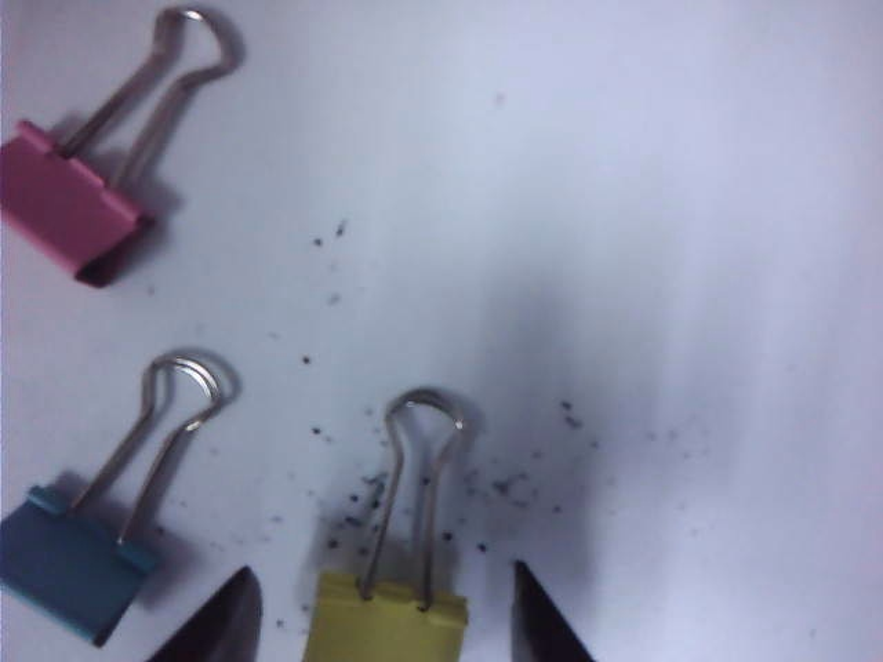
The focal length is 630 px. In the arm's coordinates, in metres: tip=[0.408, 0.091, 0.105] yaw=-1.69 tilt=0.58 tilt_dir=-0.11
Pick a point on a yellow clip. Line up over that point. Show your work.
Yellow clip: pixel (389, 613)
Spot straight below the gripper: (401, 537)
Gap right in the picture ~ -0.002 m
Gap up in the picture ~ -0.010 m
Picture right, in the arm's axes = (cos(yaw), sin(yaw)) = (cos(-1.69), sin(-1.69)) = (-0.119, -0.993)
Picture up, in the arm's axes = (-sin(yaw), cos(yaw)) = (0.993, -0.119)
Move = gap right * picture right + gap up * picture up = -0.002 * (-0.119, -0.993) + (-0.010) * (0.993, -0.119) = (-0.010, 0.003) m
Goal = tip + move = (0.408, 0.091) + (-0.010, 0.003) = (0.398, 0.094) m
Distance to move = sqrt((-0.010)**2 + 0.003**2) = 0.010 m
Lined up already (within 0.02 m)? 0.010 < 0.02, so yes
